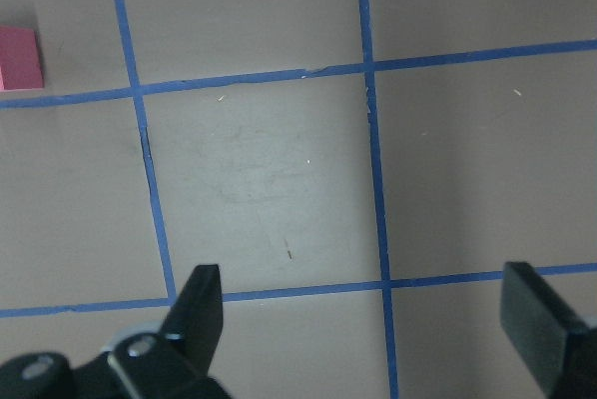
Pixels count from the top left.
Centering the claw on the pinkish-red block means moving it 0.316 meters to the left and 0.058 meters up.
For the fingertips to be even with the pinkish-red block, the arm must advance 0.303 meters.
